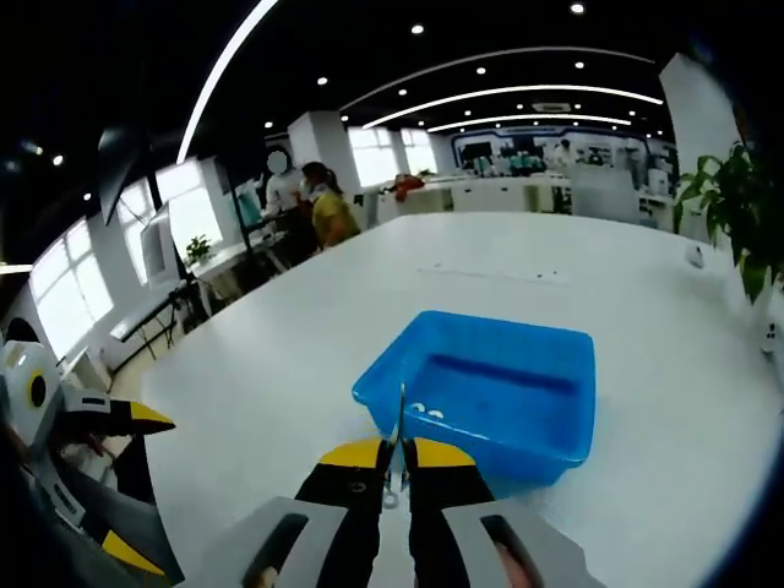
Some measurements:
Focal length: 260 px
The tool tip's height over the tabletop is 0.071 metres.
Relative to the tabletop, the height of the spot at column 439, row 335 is 0.032 metres.
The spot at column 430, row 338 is 0.029 metres above the tabletop.
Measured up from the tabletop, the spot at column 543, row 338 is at 0.045 metres.
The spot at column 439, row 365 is 0.000 metres above the tabletop.
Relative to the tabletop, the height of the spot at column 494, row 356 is 0.018 metres.
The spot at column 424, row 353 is 0.016 metres above the tabletop.
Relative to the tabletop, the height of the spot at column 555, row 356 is 0.029 metres.
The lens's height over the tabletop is 0.185 metres.
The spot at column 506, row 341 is 0.036 metres above the tabletop.
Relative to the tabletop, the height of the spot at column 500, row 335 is 0.041 metres.
